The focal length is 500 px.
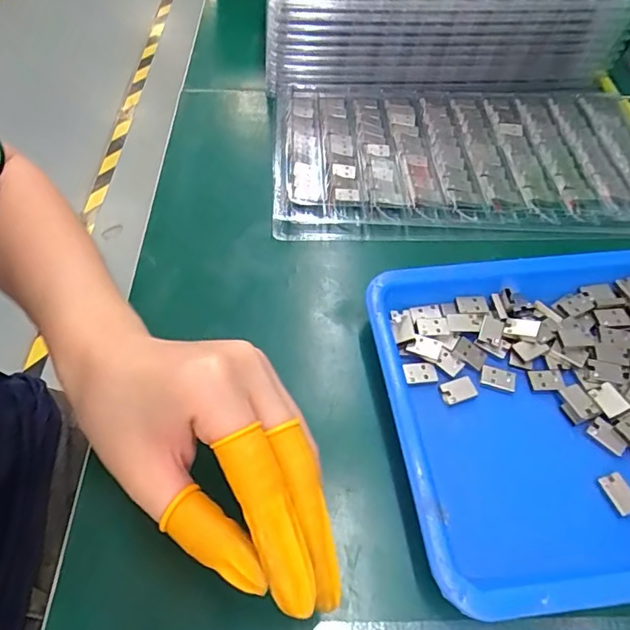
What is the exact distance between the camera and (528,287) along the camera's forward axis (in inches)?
12.29

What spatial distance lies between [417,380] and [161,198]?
225 millimetres

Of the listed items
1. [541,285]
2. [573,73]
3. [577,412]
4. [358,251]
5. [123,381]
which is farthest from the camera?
[573,73]

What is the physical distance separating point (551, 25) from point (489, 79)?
0.06m

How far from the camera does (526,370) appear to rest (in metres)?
0.29

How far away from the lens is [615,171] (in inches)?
15.08

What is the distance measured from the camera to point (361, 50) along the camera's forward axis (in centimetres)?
41.6

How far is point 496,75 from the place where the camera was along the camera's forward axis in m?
0.43

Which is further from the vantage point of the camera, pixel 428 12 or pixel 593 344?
pixel 428 12

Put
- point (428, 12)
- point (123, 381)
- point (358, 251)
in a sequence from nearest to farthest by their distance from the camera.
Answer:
point (123, 381)
point (358, 251)
point (428, 12)

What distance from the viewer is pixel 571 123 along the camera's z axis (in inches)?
16.05

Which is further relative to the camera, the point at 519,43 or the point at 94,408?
the point at 519,43

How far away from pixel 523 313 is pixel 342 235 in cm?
12.6

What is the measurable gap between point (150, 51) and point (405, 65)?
1.87m

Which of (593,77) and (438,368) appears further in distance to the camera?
(593,77)

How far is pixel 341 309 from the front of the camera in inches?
12.42

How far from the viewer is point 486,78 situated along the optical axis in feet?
1.43

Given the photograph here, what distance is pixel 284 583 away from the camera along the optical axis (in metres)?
0.17

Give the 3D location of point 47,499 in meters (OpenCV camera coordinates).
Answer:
(-0.190, 0.130, 0.358)

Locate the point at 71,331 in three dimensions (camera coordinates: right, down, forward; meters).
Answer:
(-0.116, 0.008, 0.234)

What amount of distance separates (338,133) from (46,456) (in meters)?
0.33

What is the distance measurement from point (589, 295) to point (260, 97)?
315 mm

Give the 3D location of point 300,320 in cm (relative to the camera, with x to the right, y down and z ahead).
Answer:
(-0.9, 0.3, 31.3)
